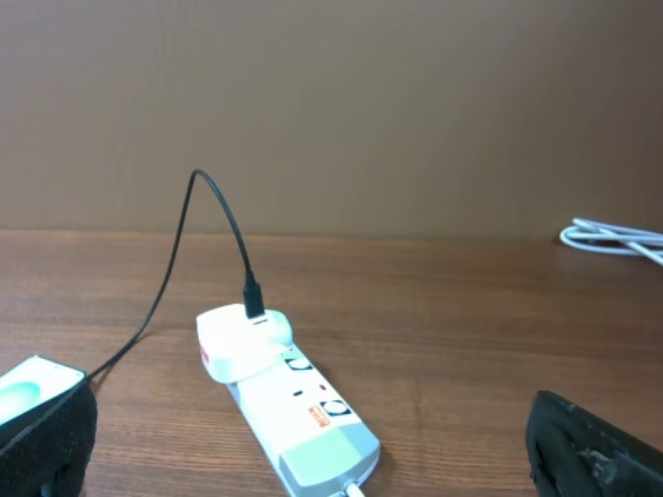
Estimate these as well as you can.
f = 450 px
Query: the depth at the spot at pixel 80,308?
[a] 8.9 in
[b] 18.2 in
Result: b
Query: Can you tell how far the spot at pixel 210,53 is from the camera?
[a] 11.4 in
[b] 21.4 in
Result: b
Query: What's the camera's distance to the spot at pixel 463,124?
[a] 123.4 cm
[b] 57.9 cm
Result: b
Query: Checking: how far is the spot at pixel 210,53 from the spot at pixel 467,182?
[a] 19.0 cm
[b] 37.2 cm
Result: b
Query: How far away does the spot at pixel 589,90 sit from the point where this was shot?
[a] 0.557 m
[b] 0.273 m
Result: a
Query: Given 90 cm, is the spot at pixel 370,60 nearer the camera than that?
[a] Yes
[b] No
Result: a
